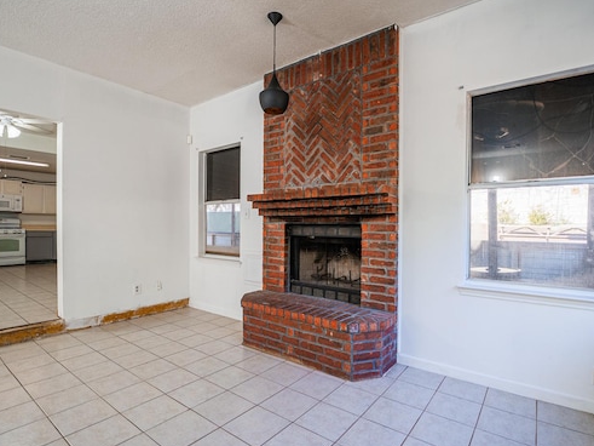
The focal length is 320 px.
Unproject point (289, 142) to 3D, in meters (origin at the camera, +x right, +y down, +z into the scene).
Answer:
(-0.07, -0.88, 3.50)

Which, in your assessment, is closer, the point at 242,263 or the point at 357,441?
the point at 357,441

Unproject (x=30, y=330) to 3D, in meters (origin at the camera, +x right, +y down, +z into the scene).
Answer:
(-2.83, 1.15, 3.52)

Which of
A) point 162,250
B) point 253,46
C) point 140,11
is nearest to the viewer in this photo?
point 140,11

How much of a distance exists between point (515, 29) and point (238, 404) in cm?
339

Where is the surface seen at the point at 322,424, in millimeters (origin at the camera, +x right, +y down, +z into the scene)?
(166, 1274, 1985)

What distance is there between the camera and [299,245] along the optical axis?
3.58 meters

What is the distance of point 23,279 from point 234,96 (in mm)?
5700

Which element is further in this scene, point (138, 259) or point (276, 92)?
point (138, 259)

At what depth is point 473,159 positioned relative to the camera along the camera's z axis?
2.52 metres

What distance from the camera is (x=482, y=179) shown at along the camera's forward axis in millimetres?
2476

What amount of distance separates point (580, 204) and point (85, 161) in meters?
4.88

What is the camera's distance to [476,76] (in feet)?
8.06

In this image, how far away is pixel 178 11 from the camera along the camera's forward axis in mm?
2664

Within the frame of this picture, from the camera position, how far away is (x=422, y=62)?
8.90 feet

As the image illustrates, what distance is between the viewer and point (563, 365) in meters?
2.09

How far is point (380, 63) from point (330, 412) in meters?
2.86

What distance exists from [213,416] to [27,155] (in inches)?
303

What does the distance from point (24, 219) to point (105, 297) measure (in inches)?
282

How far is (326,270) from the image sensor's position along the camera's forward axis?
3.45 m

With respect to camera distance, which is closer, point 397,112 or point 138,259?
point 397,112

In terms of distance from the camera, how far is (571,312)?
2.06 metres

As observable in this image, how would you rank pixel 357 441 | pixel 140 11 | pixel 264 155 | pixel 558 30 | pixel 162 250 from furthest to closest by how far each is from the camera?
pixel 162 250, pixel 264 155, pixel 140 11, pixel 558 30, pixel 357 441
